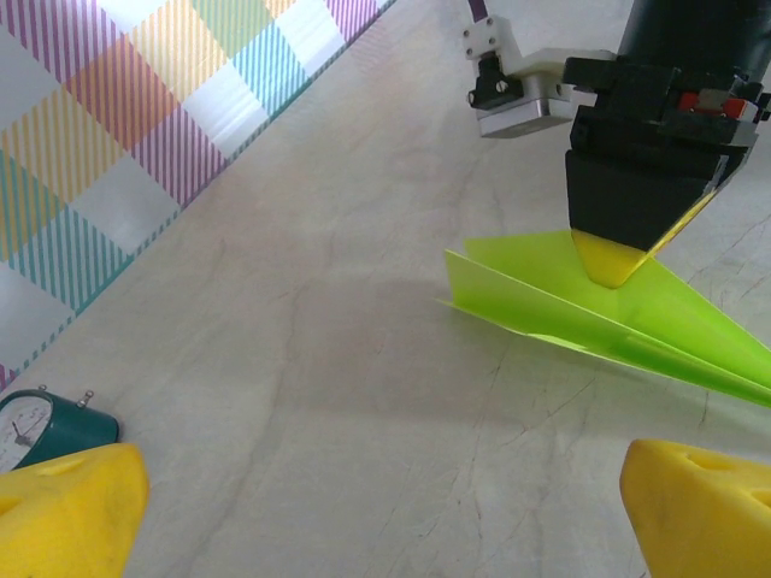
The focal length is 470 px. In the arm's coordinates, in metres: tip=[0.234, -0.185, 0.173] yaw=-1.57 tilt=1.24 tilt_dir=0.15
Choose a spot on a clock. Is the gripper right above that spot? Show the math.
Clock: at (36, 424)
Where the gripper would land: below the image
Offset right in the image ≈ -0.311 m
Offset up in the image ≈ 0.122 m
Image right, in the arm's axes = (cos(yaw), sin(yaw)) = (cos(-1.57), sin(-1.57)) = (0.001, -1.000)
Image up, in the arm's axes = (-sin(yaw), cos(yaw)) = (1.000, 0.001)
Move = offset right · image right + offset up · image up = -0.311 · (0.001, -1.000) + 0.122 · (1.000, 0.001) = (0.122, 0.311) m
Goal = tip + move = (0.234, -0.185) + (0.122, 0.311) = (0.356, 0.126) m
Length of the move = √(0.122² + 0.311²) = 0.334 m
Lined up (within 0.02 m)? 0.334 ≥ 0.02, so no
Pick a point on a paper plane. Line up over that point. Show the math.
Paper plane: at (566, 307)
Where the gripper would land: below the image
Offset right in the image ≈ 0.051 m
Offset up in the image ≈ 0.123 m
Image right, in the arm's axes = (cos(yaw), sin(yaw)) = (cos(-1.57), sin(-1.57)) = (0.001, -1.000)
Image up, in the arm's axes = (-sin(yaw), cos(yaw)) = (1.000, 0.001)
Move = offset right · image right + offset up · image up = 0.051 · (0.001, -1.000) + 0.123 · (1.000, 0.001) = (0.123, -0.051) m
Goal = tip + move = (0.234, -0.185) + (0.123, -0.051) = (0.357, -0.236) m
Length of the move = √(0.123² + (-0.051)²) = 0.133 m
Lined up before the move (within 0.02 m)? 0.133 ≥ 0.02, so no
